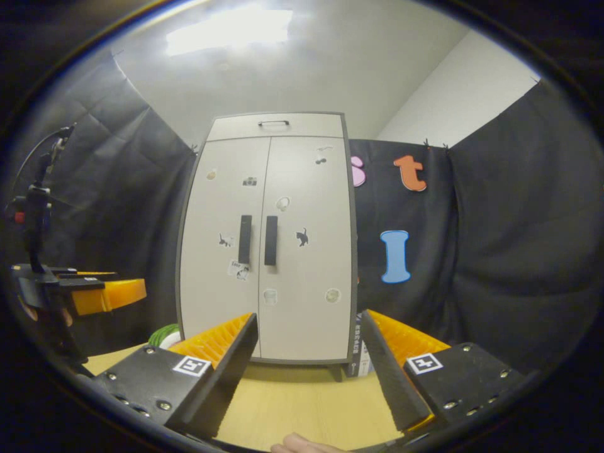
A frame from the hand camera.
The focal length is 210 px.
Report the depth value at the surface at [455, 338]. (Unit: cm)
About 75.3 centimetres.
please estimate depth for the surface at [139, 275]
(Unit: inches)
It's about 26.6 inches away.
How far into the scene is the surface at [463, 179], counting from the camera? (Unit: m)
That's 0.911 metres.
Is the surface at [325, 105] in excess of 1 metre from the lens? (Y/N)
Y
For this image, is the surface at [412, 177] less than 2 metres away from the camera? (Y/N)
Y
